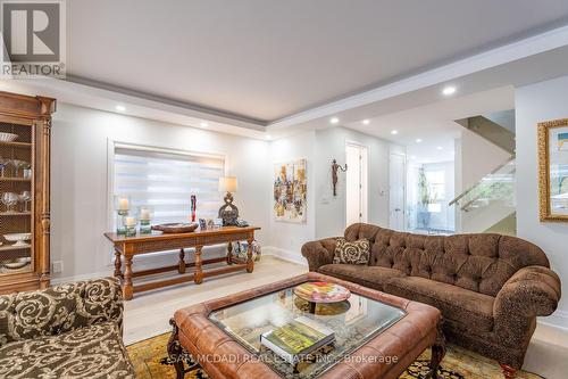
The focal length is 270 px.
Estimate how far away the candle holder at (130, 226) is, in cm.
332.7
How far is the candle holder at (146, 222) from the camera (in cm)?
353.5
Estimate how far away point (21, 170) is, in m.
2.869
